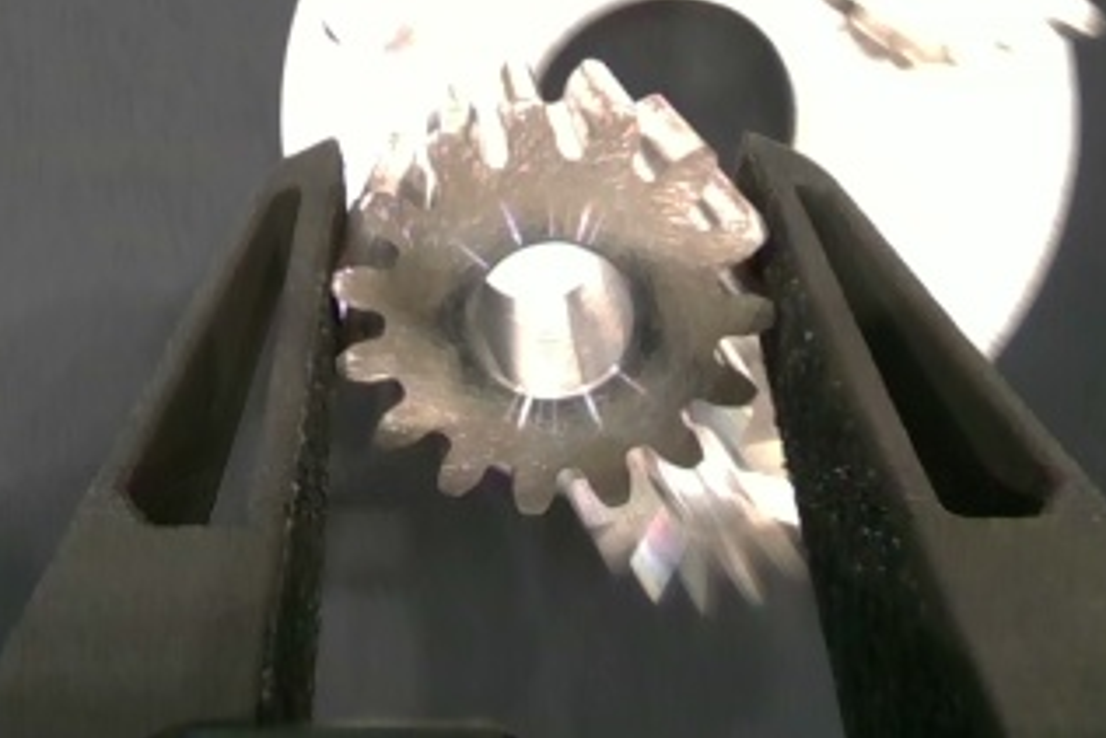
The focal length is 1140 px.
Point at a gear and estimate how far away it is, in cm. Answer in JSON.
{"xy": [551, 225], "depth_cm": 10.1}
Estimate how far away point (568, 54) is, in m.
0.21
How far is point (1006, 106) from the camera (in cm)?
20.1
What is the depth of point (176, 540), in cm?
7.5
